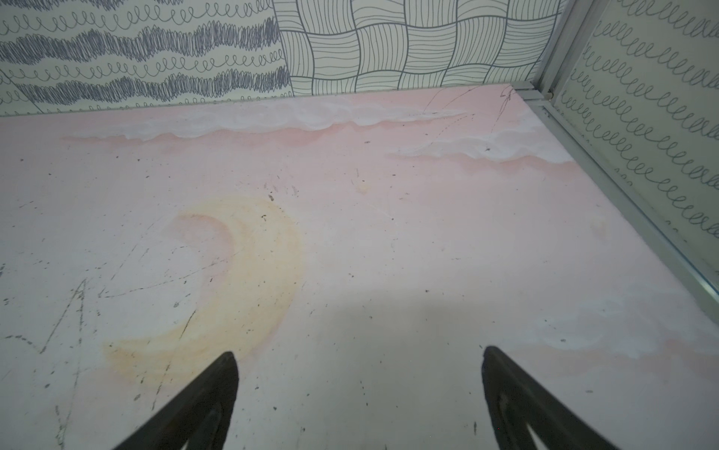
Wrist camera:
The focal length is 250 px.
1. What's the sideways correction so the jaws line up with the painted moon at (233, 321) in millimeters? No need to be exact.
86 mm left
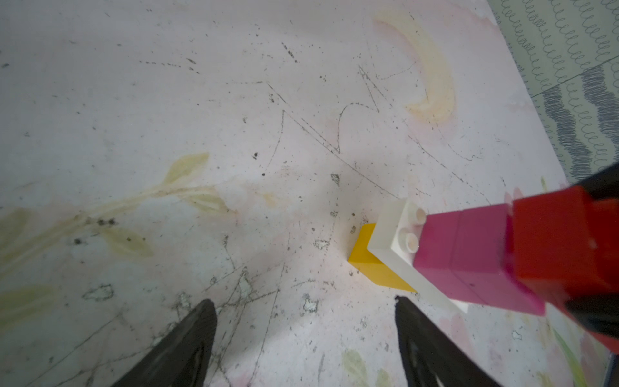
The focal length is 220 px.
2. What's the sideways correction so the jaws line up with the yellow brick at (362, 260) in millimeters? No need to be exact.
39 mm right
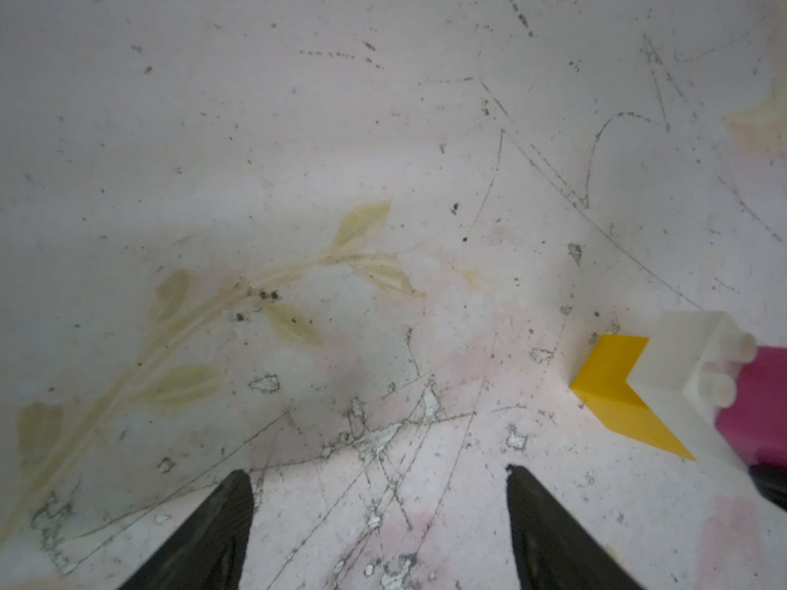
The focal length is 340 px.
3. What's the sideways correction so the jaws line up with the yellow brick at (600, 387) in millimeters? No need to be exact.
97 mm right
